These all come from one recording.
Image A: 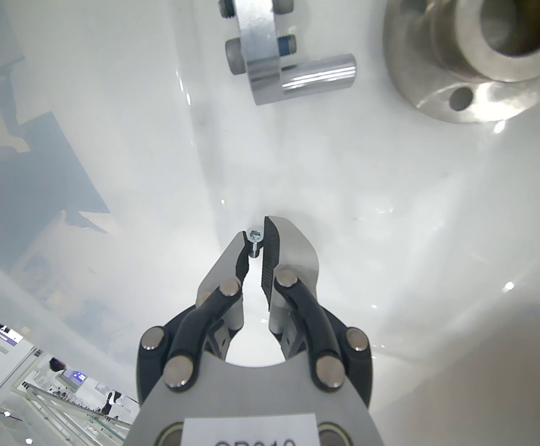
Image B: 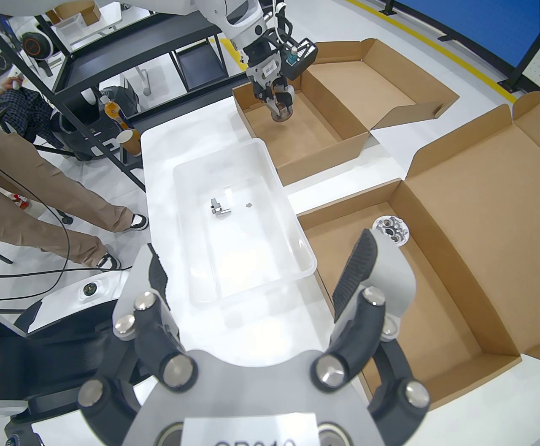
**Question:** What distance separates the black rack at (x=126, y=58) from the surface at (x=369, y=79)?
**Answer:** approximately 0.735 m

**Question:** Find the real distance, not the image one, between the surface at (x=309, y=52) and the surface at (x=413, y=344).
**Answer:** approximately 0.533 m

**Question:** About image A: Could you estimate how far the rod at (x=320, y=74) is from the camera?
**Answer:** approximately 0.067 m

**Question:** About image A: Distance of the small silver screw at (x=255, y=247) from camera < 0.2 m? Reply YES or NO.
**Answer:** YES

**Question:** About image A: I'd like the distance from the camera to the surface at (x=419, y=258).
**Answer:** approximately 0.107 m

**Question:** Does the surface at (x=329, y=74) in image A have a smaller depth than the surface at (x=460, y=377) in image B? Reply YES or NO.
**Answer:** YES

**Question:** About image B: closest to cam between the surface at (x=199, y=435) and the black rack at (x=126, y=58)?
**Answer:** the surface at (x=199, y=435)

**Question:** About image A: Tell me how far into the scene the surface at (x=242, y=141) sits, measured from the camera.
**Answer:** approximately 0.101 m

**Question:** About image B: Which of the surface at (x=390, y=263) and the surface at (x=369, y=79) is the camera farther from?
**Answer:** the surface at (x=369, y=79)

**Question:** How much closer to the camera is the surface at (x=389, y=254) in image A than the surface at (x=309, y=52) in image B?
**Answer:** 0.243 m

